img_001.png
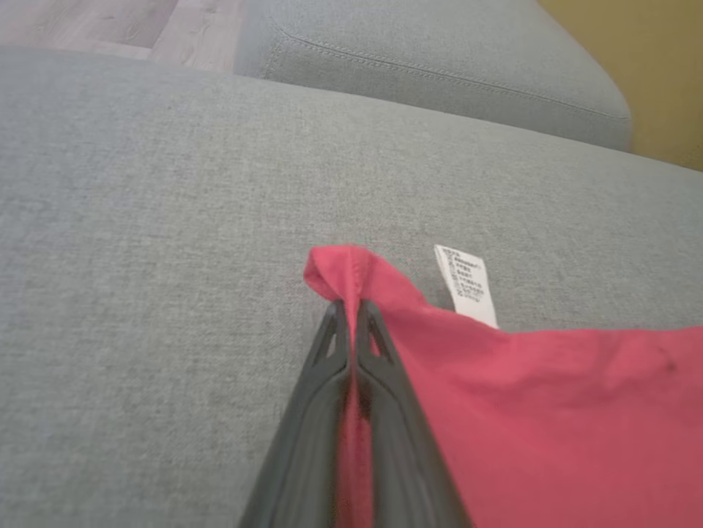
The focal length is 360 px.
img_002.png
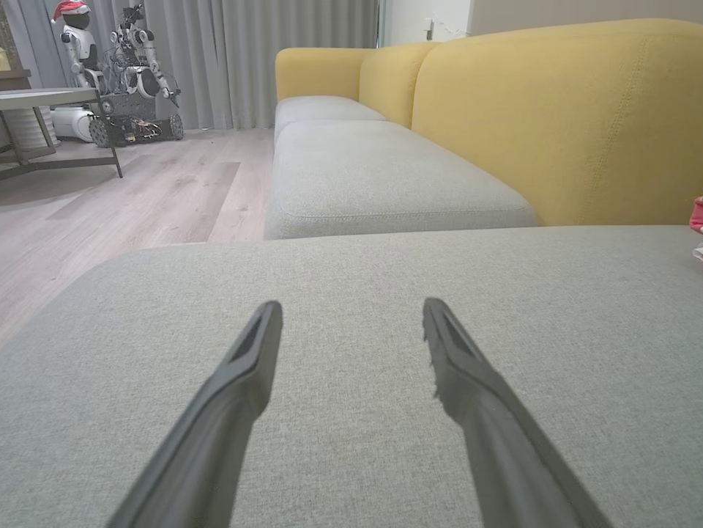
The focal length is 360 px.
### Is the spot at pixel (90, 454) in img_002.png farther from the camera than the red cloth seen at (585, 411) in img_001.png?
Yes

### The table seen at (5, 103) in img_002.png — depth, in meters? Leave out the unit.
1.52

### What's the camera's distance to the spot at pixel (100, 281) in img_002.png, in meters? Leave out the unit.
0.40

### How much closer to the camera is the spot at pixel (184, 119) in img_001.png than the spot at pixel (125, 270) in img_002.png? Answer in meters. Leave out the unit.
0.23

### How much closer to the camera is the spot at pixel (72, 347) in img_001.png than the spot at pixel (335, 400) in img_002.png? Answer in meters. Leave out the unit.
0.14

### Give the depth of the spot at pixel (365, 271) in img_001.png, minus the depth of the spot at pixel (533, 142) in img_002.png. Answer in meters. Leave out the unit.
-0.71

